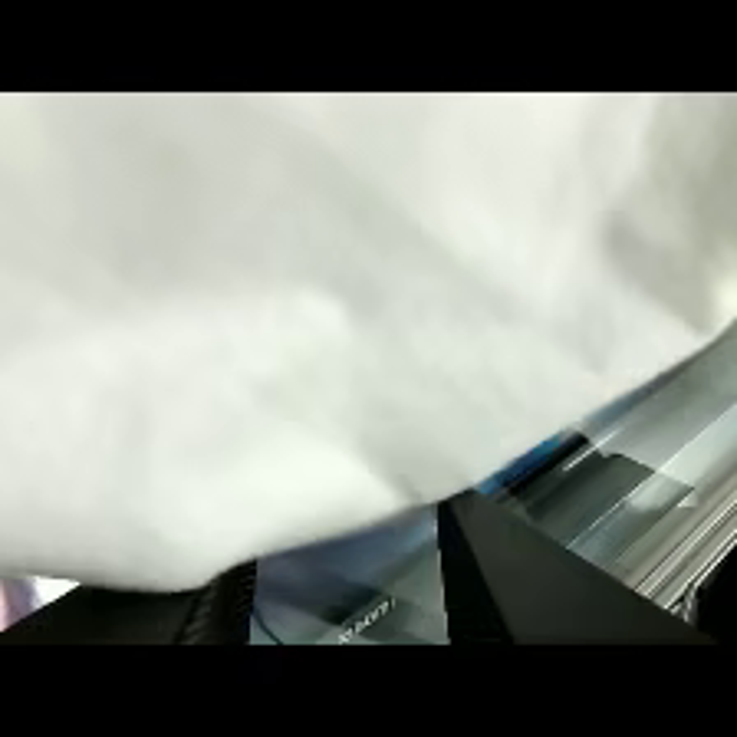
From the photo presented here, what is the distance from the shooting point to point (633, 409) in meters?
0.403

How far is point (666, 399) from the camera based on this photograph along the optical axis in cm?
41.7

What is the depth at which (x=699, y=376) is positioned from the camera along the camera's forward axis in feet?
1.422

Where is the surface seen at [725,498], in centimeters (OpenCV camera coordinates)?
(24.7, 7.6, 51.1)

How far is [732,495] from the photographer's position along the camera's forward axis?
516mm

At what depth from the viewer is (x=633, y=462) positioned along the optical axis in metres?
0.393

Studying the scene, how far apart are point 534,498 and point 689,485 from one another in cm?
15.2

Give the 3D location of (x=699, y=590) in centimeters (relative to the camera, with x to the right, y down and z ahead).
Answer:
(21.5, 12.6, 47.7)

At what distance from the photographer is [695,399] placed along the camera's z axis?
42.9 centimetres

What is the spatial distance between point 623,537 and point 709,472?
0.101 m

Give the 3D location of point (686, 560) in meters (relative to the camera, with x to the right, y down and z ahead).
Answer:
(0.204, 0.107, 0.472)

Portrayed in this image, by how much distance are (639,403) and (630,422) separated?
0.047 ft

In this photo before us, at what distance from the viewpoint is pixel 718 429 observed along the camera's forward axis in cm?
44.8

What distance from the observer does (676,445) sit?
0.411 meters

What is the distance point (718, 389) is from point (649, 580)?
0.116m

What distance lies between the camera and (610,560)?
405 millimetres
